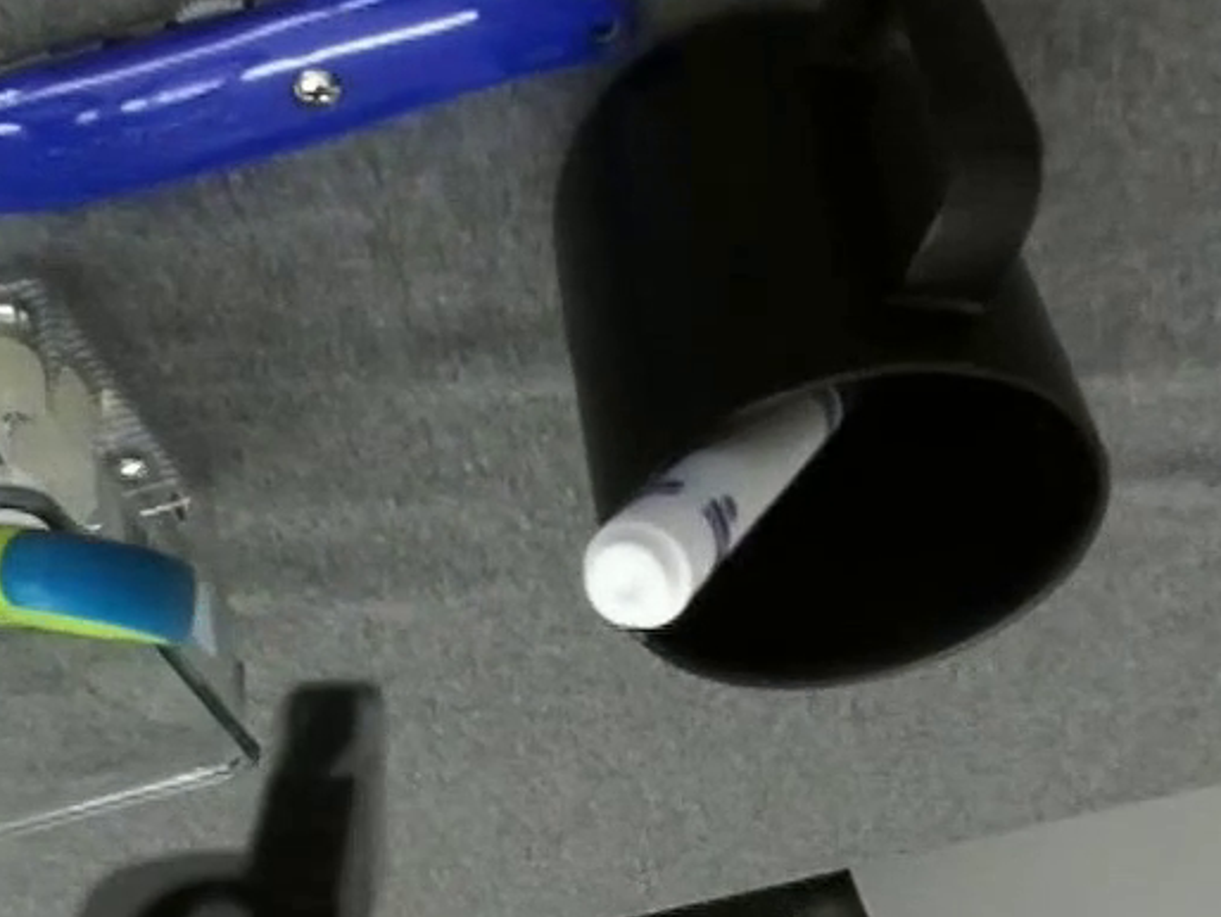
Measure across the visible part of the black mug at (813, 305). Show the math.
Real size ≈ 12.5 cm
Edges: (753, 8), (888, 672)
Apparent size = √((888 - 753)² + (672 - 8)²) = 678 px
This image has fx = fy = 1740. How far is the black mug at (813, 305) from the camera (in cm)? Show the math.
Depth = focal length · real size / apparent size = 1740 · 12.5 / 678 = 32.1 cm
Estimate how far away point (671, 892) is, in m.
0.624
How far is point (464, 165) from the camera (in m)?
0.358
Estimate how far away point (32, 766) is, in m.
0.423
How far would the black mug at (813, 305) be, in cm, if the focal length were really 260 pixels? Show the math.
Depth = focal length · real size / apparent size = 260 · 12.5 / 678 = 4.8 cm
